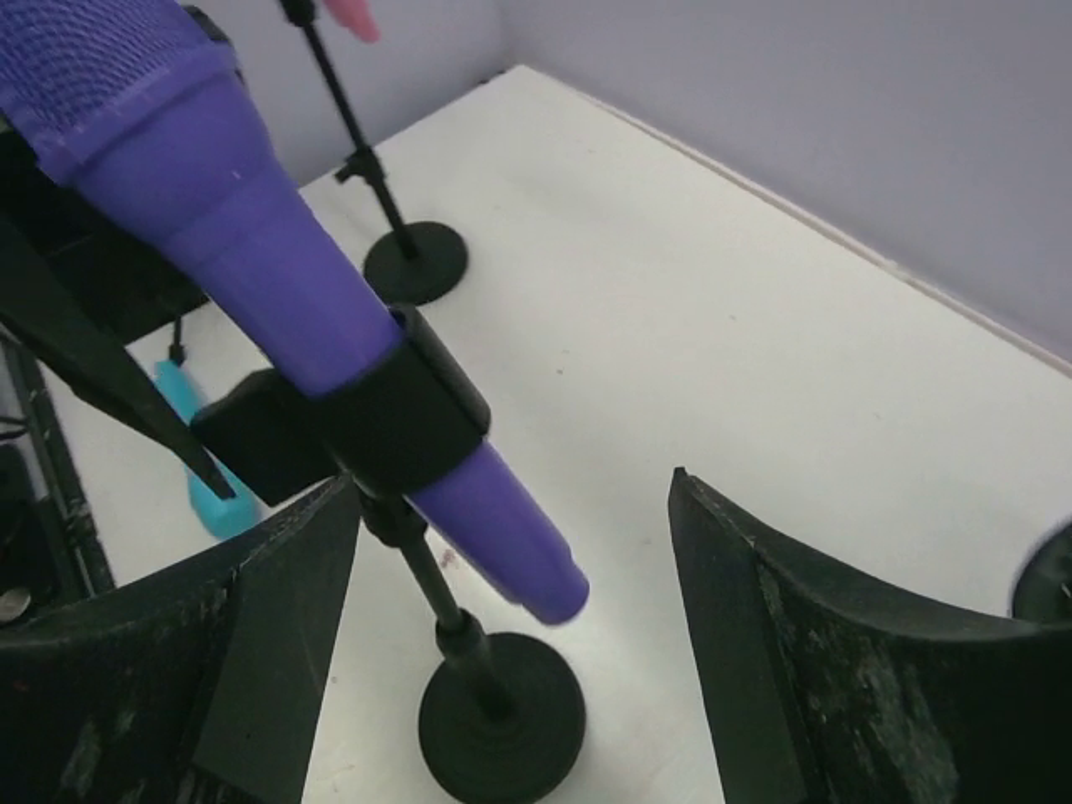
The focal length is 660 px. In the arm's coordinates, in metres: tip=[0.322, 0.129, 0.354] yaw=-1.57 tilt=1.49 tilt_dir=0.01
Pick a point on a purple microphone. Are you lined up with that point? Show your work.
Purple microphone: at (131, 108)
Going straight down, the gripper lands at: (607, 738)
Offset right in the picture ≈ -0.085 m
Offset up in the picture ≈ 0.080 m
Picture right, in the arm's axes = (cos(yaw), sin(yaw)) = (cos(-1.57), sin(-1.57)) = (0.001, -1.000)
Picture up, in the arm's axes = (-sin(yaw), cos(yaw)) = (1.000, 0.001)
Move = offset right × picture right + offset up × picture up = -0.085 × (0.001, -1.000) + 0.080 × (1.000, 0.001) = (0.080, 0.085) m
Target = tip + move = (0.322, 0.129) + (0.080, 0.085) = (0.402, 0.214) m
Distance to move = √(0.080² + 0.085²) = 0.117 m
Lined up (within 0.02 m)? 0.117 ≥ 0.02, so no
